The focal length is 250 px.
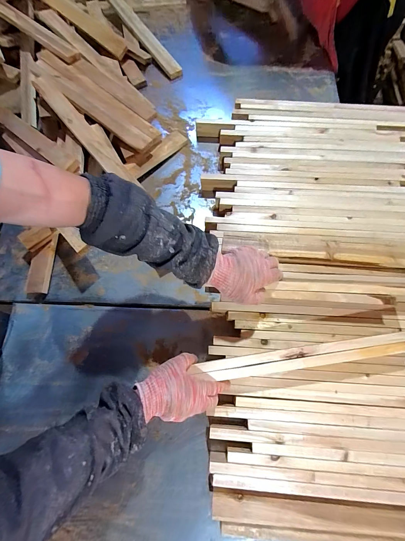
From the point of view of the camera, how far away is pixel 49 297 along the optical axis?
636 mm

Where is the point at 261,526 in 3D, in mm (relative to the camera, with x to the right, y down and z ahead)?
(106, 460, 455)

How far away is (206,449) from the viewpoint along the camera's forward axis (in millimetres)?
520

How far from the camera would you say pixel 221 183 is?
0.68 meters

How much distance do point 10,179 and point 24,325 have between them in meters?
0.48

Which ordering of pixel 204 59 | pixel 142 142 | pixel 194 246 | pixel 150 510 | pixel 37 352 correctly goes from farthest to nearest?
pixel 204 59 → pixel 142 142 → pixel 37 352 → pixel 150 510 → pixel 194 246

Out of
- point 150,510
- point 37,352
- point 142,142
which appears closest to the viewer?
point 150,510

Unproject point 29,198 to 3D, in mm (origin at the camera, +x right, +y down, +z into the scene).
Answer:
(-193, -81, 283)

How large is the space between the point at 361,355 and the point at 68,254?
0.71 metres

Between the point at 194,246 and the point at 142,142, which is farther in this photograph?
the point at 142,142

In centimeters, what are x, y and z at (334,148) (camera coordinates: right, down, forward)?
(35.8, -32.8, 68.3)

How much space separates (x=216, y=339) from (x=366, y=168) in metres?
0.59

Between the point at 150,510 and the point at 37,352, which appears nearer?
the point at 150,510

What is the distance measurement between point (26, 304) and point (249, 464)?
0.62 m

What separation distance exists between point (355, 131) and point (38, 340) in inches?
38.83

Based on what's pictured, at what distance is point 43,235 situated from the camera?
64.9cm

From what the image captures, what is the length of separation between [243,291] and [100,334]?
372mm

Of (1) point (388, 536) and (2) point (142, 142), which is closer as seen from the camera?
(1) point (388, 536)

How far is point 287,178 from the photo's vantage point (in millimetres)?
661

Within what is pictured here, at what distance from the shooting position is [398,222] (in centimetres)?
60.1

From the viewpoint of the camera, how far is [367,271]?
57.0cm

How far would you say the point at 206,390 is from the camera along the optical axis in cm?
45.8

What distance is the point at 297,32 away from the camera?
3.095 feet
